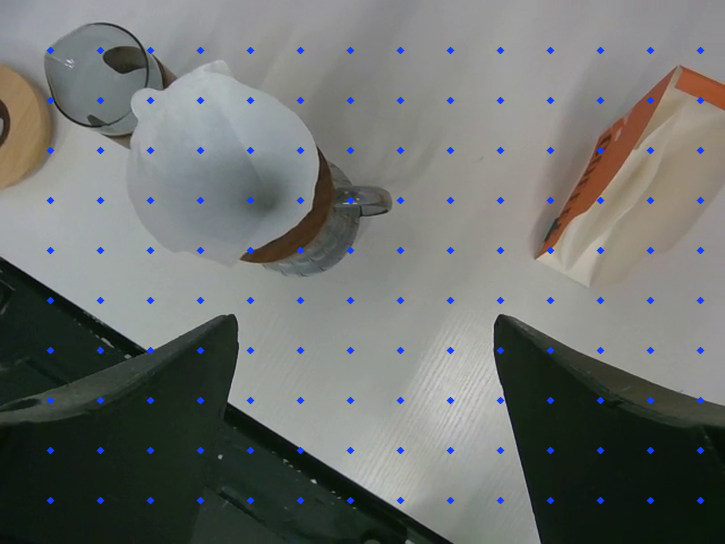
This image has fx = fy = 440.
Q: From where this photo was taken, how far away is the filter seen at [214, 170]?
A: around 28.5 centimeters
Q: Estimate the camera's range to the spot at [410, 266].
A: around 40.5 centimeters
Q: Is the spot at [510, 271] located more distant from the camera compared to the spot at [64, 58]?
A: yes
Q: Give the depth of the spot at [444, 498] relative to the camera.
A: around 40.2 centimeters
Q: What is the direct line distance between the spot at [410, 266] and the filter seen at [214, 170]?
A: around 19.3 centimeters
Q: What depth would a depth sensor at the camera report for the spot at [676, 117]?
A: around 27.7 centimeters
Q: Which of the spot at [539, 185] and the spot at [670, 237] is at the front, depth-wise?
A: the spot at [670, 237]
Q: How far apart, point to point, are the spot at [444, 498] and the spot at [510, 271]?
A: around 21.5 centimeters
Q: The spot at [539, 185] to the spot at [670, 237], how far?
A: around 12.1 centimeters
